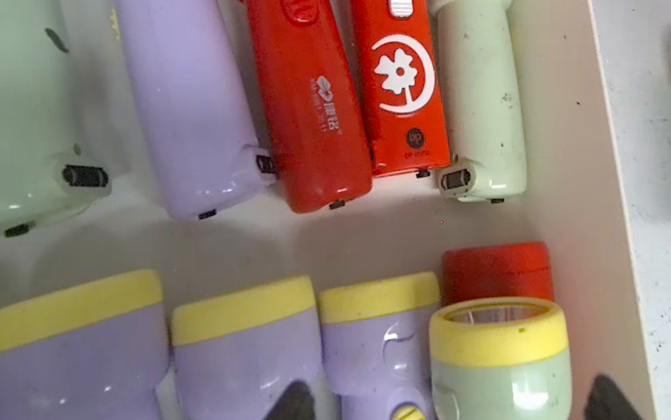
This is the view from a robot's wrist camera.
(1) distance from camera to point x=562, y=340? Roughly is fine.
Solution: I'd estimate 16 centimeters.
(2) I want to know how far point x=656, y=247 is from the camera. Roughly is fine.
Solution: It's roughly 28 centimeters from the lens.
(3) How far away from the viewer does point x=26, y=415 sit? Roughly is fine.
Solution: About 17 centimeters.
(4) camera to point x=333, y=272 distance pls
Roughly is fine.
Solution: It's 23 centimeters away.
